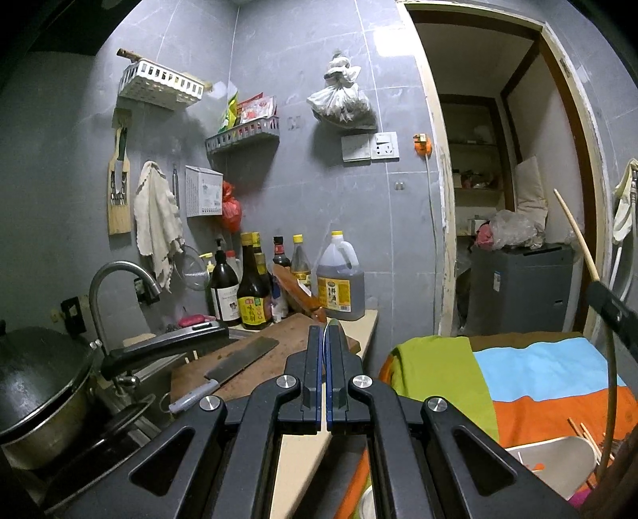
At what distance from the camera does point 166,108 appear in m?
~0.518 m

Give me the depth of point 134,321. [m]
~0.490 m

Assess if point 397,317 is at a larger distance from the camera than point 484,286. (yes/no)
No

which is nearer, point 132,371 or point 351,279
Point 132,371

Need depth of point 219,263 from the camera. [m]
~0.683 m

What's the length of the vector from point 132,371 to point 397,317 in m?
~0.757 m

